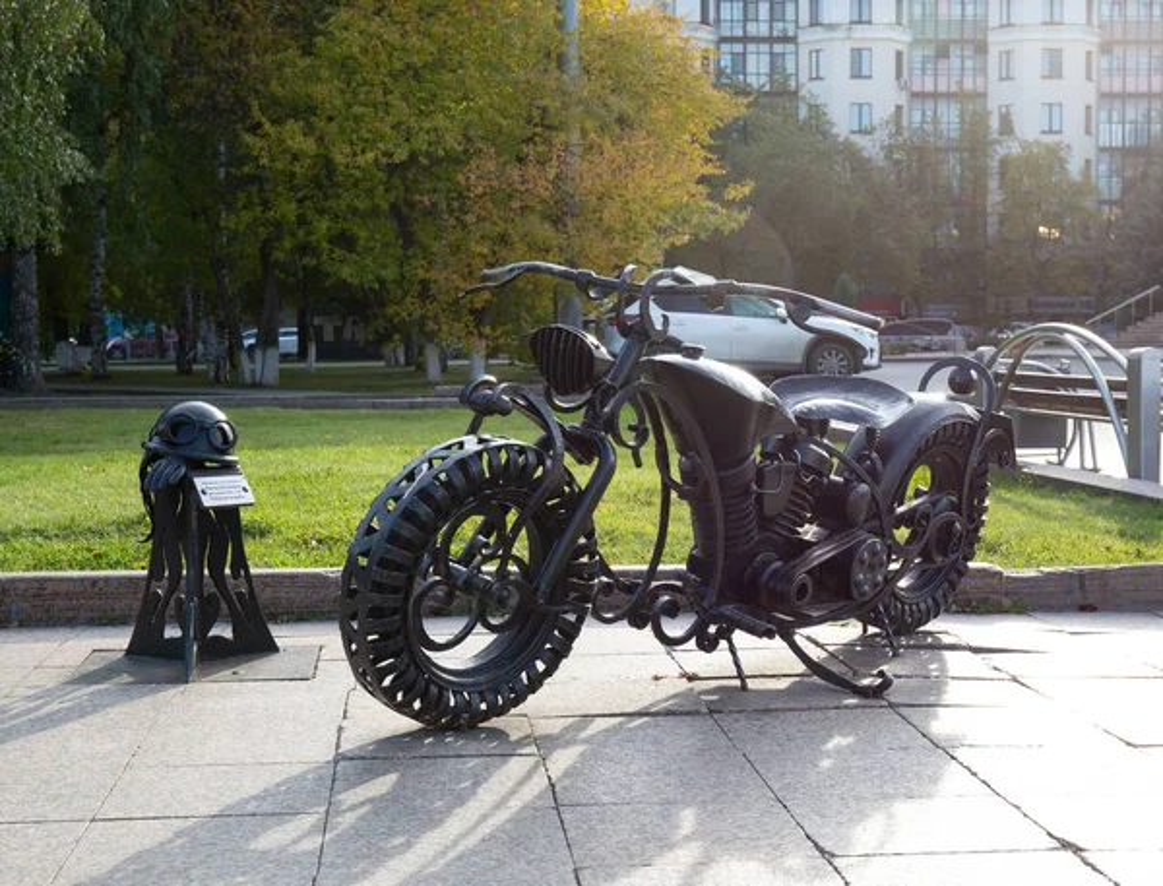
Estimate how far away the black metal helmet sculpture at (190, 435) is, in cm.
627.3
